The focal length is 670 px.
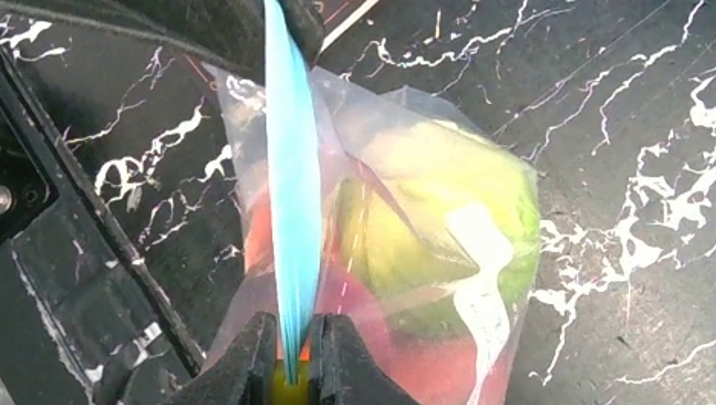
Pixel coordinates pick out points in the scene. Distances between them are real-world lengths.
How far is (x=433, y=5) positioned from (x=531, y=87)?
0.078m

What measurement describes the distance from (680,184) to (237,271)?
259mm

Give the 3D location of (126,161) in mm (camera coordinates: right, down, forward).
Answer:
(-154, -27, 436)

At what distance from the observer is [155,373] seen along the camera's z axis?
413mm

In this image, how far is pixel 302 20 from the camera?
14.9 cm

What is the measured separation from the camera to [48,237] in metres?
0.443

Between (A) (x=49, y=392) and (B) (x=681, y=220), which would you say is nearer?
(B) (x=681, y=220)

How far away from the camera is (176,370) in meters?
0.410

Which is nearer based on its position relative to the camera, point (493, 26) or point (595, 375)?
point (595, 375)

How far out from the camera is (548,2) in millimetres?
395

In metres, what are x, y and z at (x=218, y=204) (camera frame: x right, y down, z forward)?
(-0.089, 0.001, 0.419)

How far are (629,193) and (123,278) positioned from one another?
31.3cm

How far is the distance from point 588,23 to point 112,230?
32.4cm

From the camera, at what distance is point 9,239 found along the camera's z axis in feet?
1.464

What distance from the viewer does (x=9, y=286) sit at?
17.38 inches

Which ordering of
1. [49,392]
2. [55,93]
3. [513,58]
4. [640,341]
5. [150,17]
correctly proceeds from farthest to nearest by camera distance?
[55,93] > [49,392] > [513,58] > [640,341] > [150,17]

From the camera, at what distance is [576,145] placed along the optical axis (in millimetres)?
380

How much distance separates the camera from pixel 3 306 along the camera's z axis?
1.444 feet

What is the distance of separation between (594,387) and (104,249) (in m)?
0.314

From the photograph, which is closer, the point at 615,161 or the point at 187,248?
the point at 615,161

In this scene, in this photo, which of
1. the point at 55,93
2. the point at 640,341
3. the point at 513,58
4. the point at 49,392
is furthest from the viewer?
the point at 55,93

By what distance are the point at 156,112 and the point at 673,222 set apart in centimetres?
32.0

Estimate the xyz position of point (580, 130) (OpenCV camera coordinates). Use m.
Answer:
(0.125, -0.040, 0.381)
